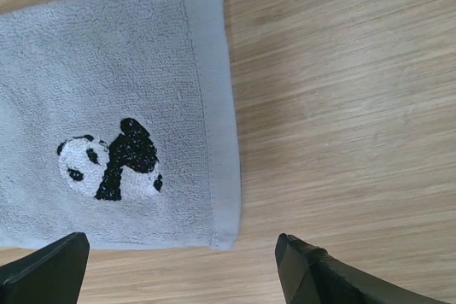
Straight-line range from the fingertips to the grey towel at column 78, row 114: 9.4 cm.
